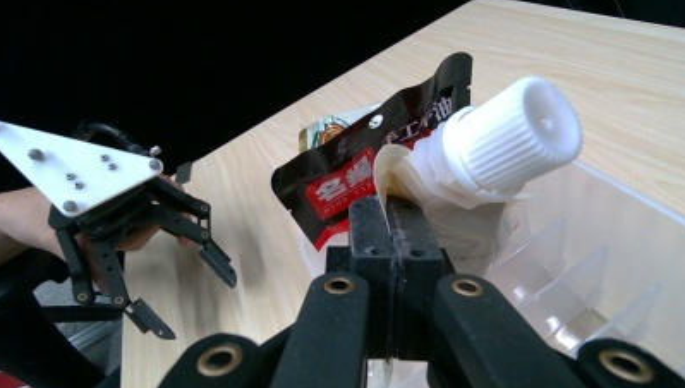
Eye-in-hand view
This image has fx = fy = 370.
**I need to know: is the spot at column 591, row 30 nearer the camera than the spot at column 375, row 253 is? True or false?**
False

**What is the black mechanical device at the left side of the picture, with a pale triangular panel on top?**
Another robotic gripper

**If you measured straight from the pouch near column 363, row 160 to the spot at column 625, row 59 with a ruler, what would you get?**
Estimated: 33.2 cm.

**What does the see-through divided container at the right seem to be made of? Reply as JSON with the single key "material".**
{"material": "plastic"}

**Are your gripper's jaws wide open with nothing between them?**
No, they're closed on something.

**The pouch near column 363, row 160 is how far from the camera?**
It's about 19.0 cm away.

